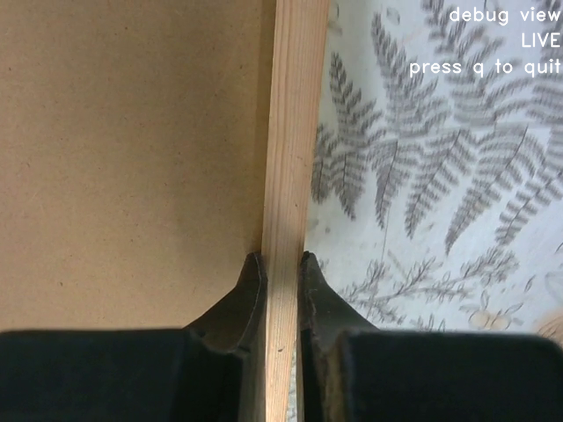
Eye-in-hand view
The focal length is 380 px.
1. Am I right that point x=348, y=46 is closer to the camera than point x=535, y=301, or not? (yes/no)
Yes
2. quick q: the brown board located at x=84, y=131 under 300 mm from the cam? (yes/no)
Yes
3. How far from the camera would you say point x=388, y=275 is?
Maybe 162 mm.
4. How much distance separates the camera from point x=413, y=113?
Approximately 137 mm.
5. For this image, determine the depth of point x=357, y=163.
Around 144 mm.
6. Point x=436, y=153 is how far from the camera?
Point x=436, y=153 sits about 142 mm away.
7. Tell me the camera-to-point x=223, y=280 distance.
About 160 mm.
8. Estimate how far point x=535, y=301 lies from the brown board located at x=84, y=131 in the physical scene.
Close to 198 mm.
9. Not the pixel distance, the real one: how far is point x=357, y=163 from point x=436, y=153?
30 mm
